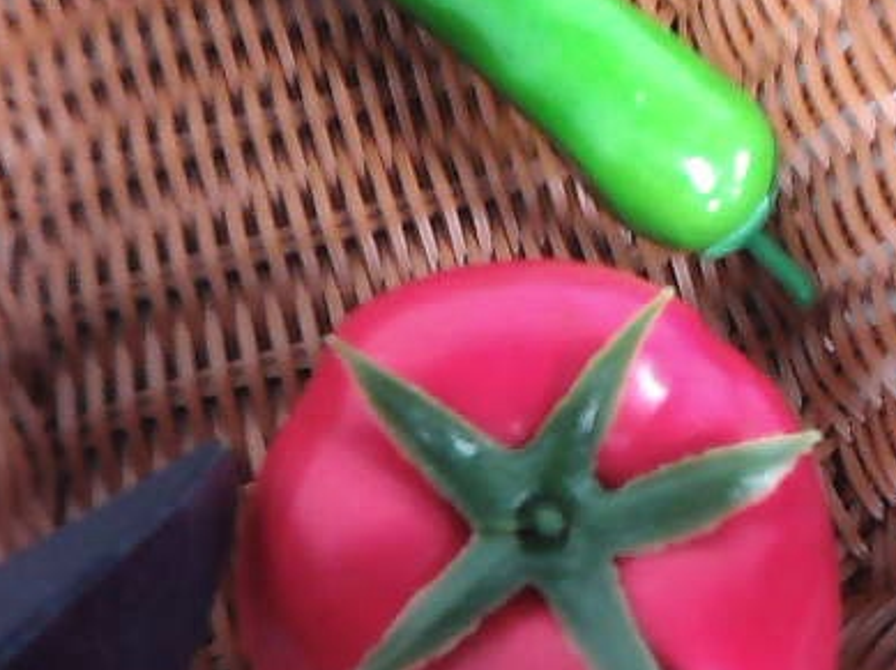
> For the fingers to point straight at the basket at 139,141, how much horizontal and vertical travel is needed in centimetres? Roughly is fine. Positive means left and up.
(+8, +1)
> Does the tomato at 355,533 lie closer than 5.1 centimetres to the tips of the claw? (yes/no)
yes
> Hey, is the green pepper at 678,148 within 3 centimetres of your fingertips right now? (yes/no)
no
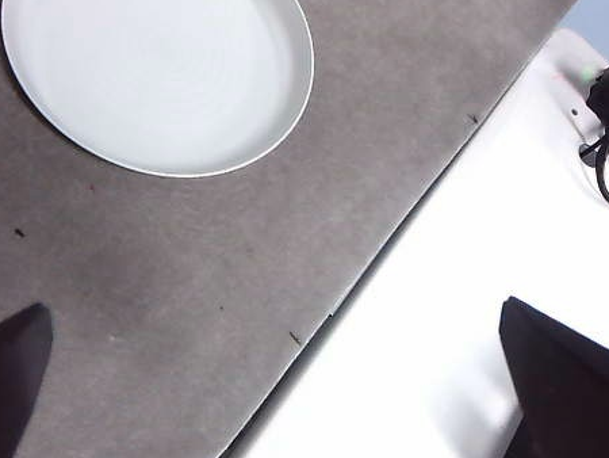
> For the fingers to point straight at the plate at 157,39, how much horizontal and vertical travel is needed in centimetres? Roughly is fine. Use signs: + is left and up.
(+8, +1)
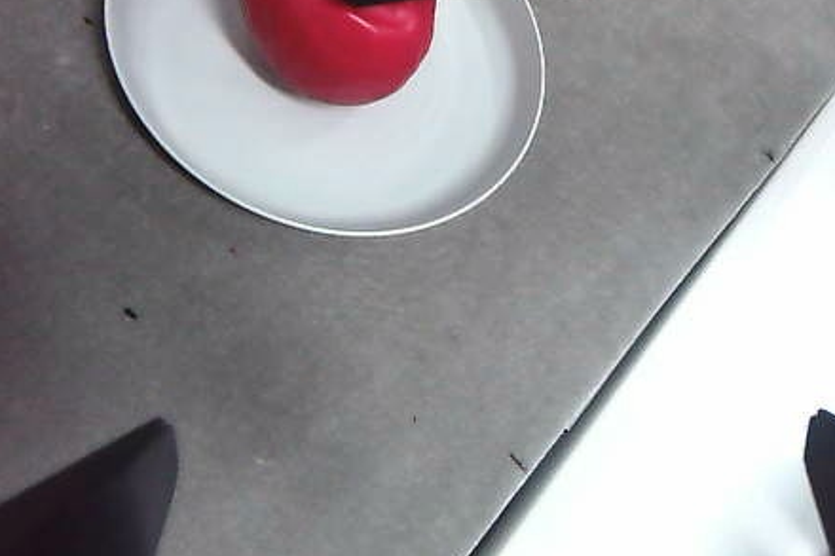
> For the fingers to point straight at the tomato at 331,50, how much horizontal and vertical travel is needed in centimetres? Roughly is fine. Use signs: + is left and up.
(+6, +2)
